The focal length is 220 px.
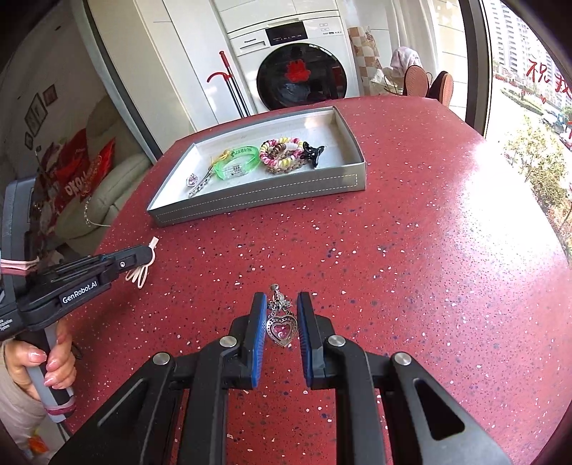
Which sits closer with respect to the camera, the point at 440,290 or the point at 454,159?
the point at 440,290

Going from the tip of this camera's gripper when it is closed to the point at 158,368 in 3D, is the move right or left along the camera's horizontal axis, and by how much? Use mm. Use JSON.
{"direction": "left", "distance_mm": 41}

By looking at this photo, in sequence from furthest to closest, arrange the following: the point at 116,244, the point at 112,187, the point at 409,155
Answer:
the point at 112,187, the point at 116,244, the point at 409,155

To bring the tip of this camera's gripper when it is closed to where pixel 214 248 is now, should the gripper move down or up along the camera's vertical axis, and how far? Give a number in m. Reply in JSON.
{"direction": "up", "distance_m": 0.031}

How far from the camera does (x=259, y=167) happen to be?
30.5 centimetres

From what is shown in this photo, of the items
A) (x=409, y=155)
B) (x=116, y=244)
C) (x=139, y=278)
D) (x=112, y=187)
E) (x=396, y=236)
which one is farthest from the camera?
(x=112, y=187)

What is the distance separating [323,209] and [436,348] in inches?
6.73

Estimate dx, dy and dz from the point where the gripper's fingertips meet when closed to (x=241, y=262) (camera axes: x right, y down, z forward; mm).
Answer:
(-39, -19, 84)

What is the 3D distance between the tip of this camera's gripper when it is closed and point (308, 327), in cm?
4.8

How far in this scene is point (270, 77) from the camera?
0.931 m

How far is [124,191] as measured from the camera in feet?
3.002

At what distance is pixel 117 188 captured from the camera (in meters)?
0.852

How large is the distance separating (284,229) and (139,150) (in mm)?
1292

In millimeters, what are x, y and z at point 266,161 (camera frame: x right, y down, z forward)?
(-17, -111, 282)

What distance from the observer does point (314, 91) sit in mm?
978

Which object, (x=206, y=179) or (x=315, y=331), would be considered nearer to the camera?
(x=315, y=331)

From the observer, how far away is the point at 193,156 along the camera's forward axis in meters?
0.393

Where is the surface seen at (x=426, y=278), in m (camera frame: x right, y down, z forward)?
(0.119, 0.028, 0.149)

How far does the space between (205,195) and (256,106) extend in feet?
3.670

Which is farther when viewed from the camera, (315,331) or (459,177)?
(459,177)

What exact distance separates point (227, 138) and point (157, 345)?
0.373m

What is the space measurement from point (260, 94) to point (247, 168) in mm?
1032

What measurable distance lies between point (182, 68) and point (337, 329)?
51.19 inches

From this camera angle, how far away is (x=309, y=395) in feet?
0.406

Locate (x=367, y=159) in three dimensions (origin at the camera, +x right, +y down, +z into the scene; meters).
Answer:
(0.117, -0.113, 0.262)

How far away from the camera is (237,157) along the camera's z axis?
34.7 cm

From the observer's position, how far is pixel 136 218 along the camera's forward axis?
1.158 ft
